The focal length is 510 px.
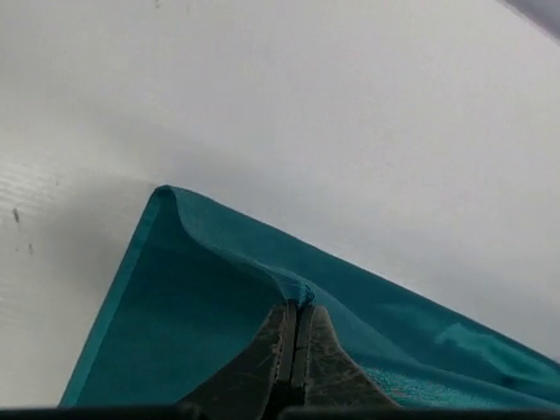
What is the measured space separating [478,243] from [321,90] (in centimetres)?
18.7

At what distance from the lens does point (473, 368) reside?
391 mm

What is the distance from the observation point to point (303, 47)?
372mm

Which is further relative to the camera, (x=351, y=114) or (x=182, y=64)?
(x=351, y=114)

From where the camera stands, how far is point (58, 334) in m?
0.31

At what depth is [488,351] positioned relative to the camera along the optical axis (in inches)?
15.81

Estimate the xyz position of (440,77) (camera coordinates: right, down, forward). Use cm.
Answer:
(13.0, -10.7, 41.4)

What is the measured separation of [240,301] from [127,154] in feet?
0.38

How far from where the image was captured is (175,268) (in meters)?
0.32

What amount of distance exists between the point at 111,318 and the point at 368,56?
0.26m

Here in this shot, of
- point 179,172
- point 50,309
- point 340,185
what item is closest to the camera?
point 50,309

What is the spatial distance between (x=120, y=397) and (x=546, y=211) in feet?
1.28

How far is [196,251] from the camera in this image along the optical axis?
1.053ft

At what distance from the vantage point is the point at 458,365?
1.257 feet

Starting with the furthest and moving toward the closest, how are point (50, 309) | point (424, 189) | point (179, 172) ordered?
point (424, 189) > point (179, 172) > point (50, 309)

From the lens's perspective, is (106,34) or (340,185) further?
(340,185)

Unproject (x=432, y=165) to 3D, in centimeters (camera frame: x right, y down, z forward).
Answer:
(12.4, -3.6, 41.0)

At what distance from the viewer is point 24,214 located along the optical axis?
1.008ft

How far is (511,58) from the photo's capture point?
0.44 metres

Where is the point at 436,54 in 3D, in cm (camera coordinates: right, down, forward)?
(12.6, -12.5, 41.3)

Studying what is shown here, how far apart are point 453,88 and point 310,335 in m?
0.36

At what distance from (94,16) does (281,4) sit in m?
0.12

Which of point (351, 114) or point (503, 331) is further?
point (503, 331)
